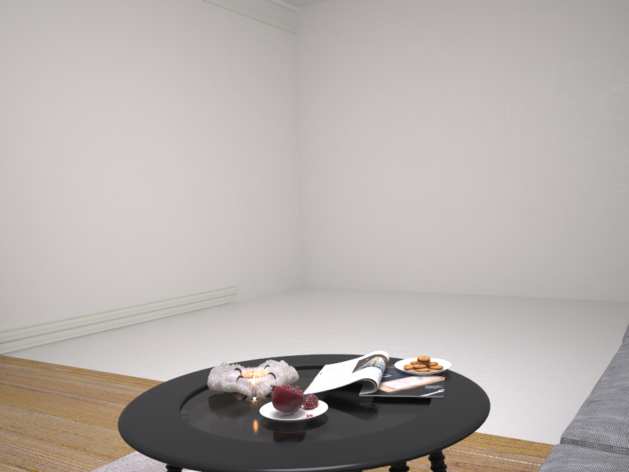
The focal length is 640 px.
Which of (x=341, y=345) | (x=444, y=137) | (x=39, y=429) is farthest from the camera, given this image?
(x=444, y=137)

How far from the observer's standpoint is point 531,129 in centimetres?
595

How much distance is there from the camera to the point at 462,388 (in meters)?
1.69

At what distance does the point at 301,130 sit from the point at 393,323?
3.14m

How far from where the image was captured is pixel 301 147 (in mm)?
7405

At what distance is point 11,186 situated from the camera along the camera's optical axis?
4506 mm

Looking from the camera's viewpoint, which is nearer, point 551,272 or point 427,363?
point 427,363

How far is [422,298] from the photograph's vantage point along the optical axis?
621 centimetres

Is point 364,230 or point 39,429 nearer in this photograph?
point 39,429

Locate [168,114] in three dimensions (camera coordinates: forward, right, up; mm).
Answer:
(5713, -1296, 1080)

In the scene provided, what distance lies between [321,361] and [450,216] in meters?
4.64

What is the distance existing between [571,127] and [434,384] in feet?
15.5

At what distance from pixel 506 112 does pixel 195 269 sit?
10.9 feet

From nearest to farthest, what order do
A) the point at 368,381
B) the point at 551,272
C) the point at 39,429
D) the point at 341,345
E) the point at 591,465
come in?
the point at 591,465
the point at 368,381
the point at 39,429
the point at 341,345
the point at 551,272

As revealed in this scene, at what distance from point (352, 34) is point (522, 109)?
2081 mm

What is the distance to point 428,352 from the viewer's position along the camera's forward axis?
402 cm

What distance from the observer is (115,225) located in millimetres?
5238

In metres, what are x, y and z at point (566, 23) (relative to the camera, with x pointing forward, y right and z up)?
(5.71, 2.30, 1.94)

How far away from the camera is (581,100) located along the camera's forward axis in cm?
569

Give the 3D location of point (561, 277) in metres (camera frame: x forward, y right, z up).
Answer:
(5.88, 2.31, -0.39)

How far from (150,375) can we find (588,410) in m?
2.78

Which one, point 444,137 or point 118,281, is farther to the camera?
point 444,137

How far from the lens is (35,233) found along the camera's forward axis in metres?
4.66
